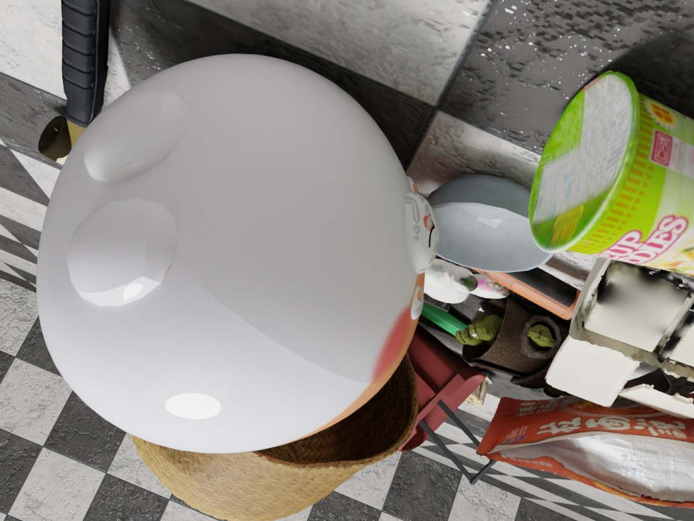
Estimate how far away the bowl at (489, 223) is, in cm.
50.7
